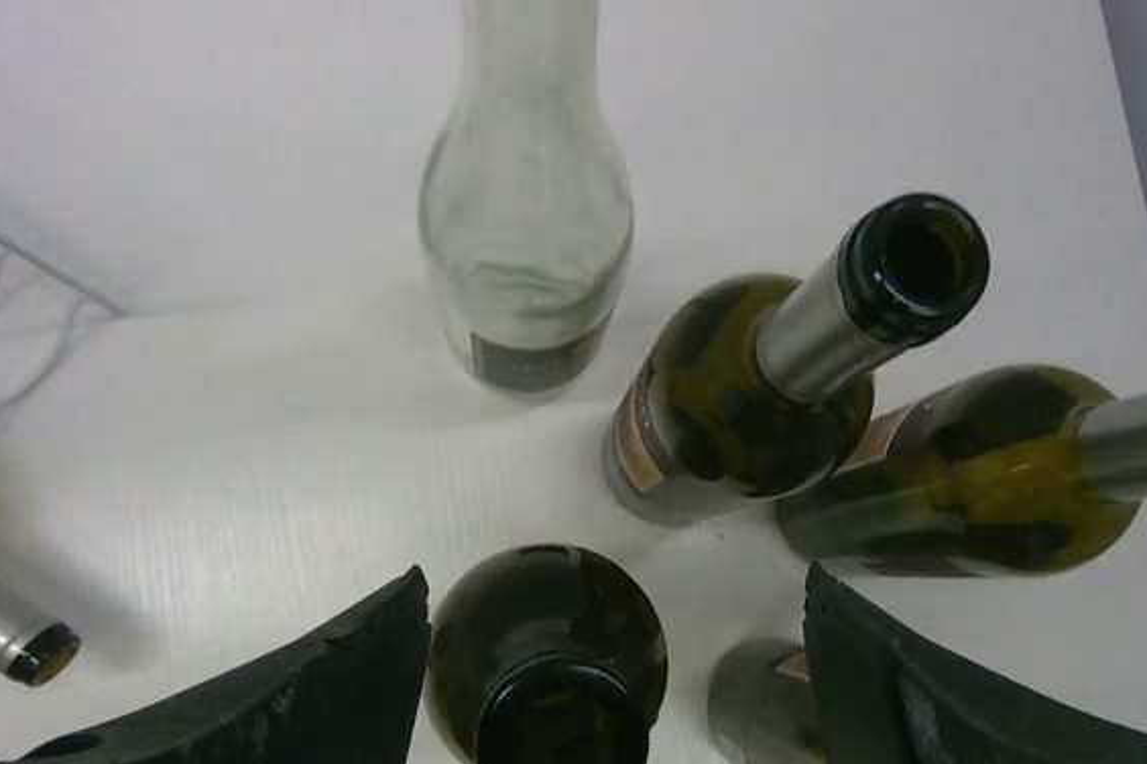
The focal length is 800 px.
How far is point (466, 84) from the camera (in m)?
0.22
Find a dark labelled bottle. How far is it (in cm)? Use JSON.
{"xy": [546, 675], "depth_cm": 13.3}
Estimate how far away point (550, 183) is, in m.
0.24
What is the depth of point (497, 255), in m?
0.27
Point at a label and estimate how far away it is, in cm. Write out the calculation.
Pixel: (523, 370)
Endpoints: (475, 365), (591, 358)
Apparent size = sqrt((591 - 475)^2 + (365 - 358)^2) = 116 px
Physical size ≈ 5.3 cm
Distance from the camera = focal length * physical size / apparent size = 800 * 5.3 / 116 = 36.6 cm
